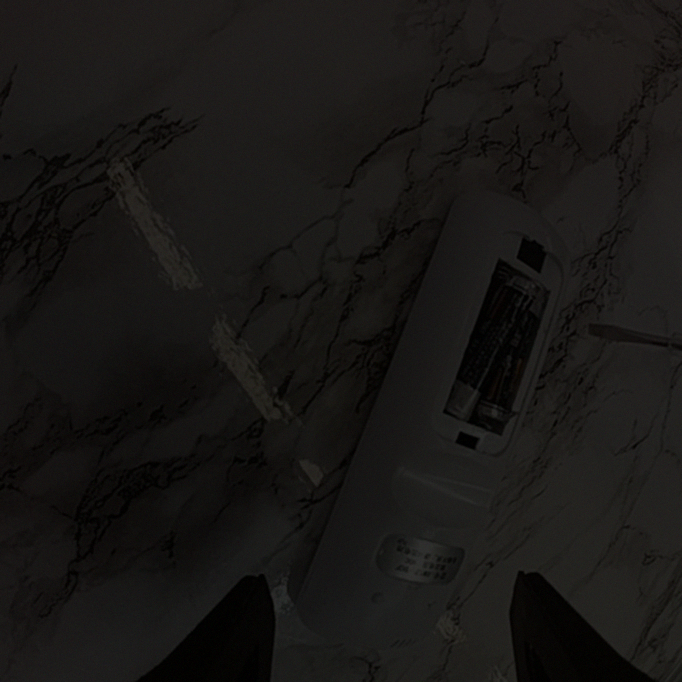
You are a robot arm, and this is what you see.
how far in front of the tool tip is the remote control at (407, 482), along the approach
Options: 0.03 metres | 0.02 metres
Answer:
0.03 metres
